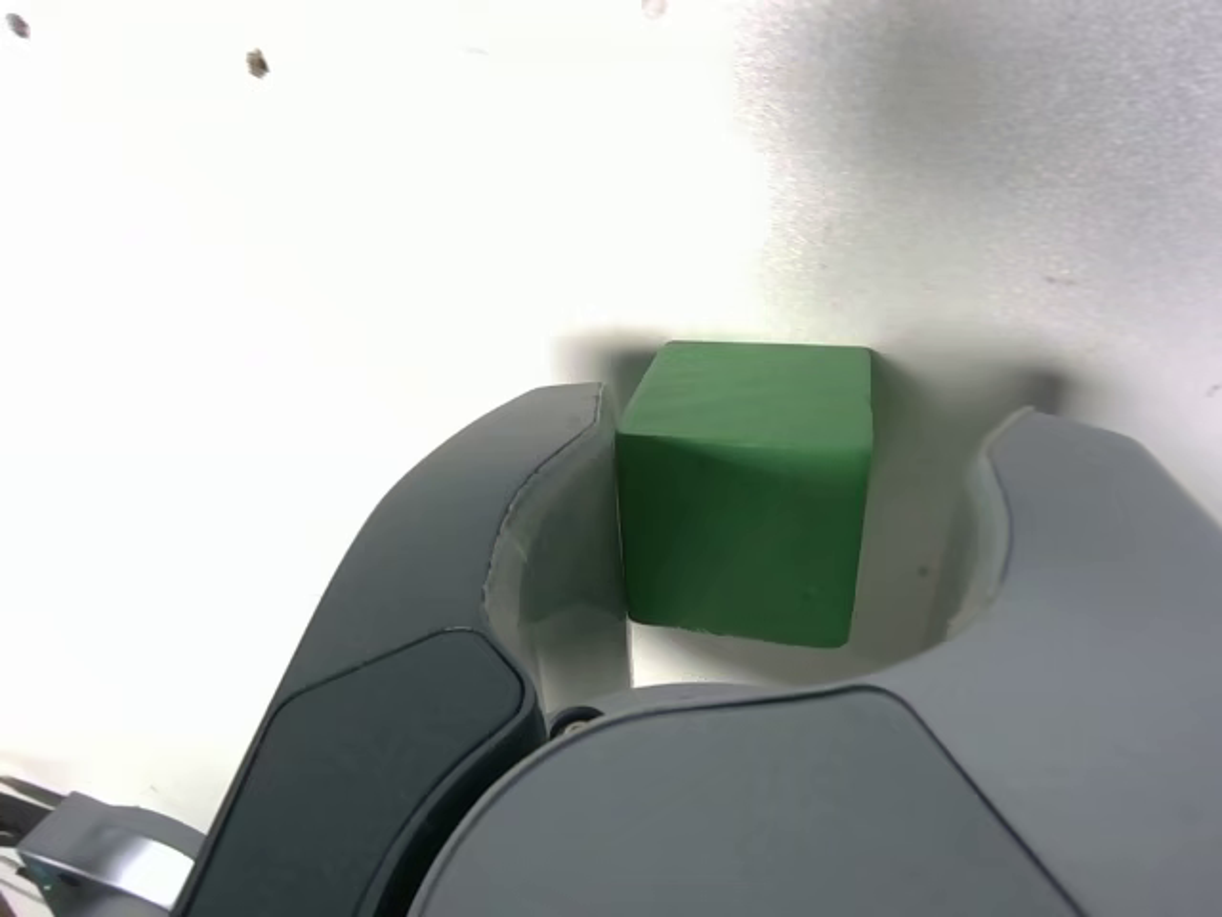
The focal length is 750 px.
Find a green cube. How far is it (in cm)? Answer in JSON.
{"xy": [745, 440], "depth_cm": 11.4}
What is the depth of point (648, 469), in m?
0.119
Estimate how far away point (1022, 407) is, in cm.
13.8
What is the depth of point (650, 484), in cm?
12.0
